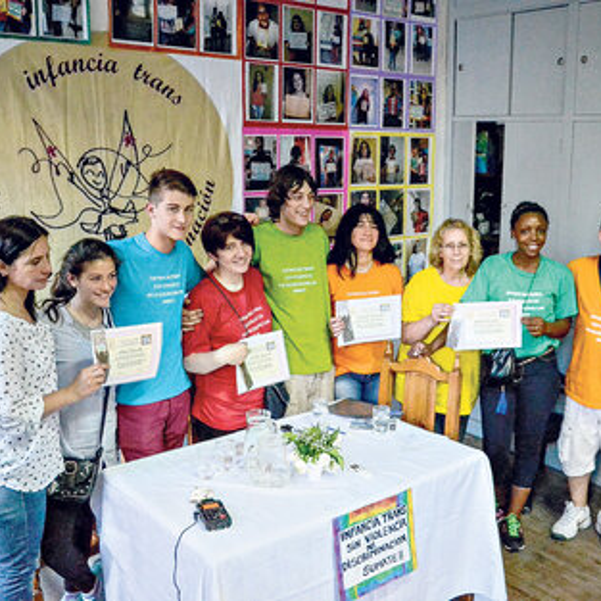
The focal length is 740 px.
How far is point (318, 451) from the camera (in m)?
2.50
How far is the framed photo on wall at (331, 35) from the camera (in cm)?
423.0
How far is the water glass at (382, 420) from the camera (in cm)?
290.6
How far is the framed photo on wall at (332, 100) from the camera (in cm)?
428.9
